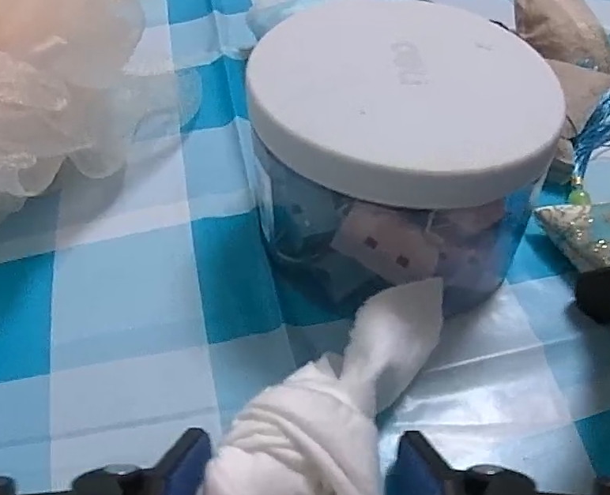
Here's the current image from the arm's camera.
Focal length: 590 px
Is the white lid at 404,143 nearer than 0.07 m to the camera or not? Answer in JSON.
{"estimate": false}
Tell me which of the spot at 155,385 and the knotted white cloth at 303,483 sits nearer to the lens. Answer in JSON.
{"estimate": "knotted white cloth at 303,483"}
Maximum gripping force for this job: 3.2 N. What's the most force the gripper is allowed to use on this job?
3.2 N
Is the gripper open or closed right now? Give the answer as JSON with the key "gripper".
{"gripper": "open"}
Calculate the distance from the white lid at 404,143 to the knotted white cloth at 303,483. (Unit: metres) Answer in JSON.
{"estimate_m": 0.09}
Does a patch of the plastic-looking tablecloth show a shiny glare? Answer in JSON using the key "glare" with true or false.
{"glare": true}
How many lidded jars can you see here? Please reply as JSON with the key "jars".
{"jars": 1}
